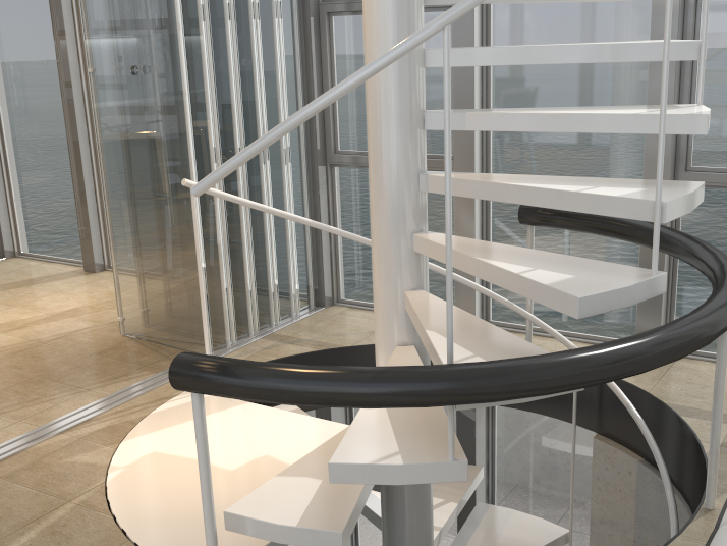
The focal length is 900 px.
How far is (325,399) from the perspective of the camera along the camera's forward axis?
2116 millimetres

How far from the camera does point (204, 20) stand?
402 centimetres

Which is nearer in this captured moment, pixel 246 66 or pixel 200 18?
pixel 200 18

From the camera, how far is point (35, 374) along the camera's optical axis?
4173 mm

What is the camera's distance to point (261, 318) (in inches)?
185

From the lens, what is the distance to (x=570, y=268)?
8.35 ft

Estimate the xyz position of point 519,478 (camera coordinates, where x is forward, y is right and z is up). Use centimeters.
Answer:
(479, 84, -110)

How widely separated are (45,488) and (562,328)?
8.10ft

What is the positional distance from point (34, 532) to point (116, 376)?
134 centimetres

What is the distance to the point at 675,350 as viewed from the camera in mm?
2294

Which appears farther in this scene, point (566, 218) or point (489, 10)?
point (489, 10)

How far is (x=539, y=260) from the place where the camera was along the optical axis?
265cm

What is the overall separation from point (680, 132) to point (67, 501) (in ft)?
7.45

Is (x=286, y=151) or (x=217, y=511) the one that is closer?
(x=217, y=511)

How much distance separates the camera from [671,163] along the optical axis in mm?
3815

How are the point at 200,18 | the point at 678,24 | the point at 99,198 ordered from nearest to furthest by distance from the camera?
the point at 678,24, the point at 200,18, the point at 99,198

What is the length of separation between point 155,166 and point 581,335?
2166 mm

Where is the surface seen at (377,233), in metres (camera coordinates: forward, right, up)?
(3.10, 0.05, 0.13)

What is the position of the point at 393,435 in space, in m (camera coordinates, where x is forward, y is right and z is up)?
(2.46, 0.08, -0.44)

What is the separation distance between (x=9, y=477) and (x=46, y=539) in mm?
504

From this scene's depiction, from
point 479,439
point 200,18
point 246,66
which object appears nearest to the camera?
point 200,18

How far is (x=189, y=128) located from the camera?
4012 mm

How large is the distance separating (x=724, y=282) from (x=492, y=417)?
224 centimetres
